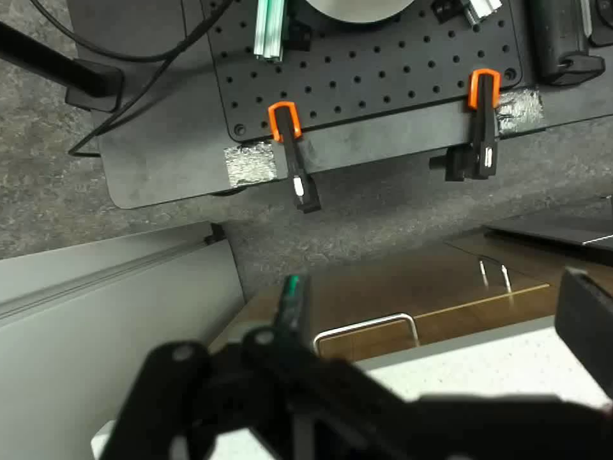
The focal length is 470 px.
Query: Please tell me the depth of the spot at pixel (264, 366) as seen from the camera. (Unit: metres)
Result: About 0.107 m
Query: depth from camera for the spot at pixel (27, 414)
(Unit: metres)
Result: About 0.446 m
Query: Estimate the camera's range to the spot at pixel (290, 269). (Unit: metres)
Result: About 1.367 m
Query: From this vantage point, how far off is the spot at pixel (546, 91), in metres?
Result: About 0.466 m
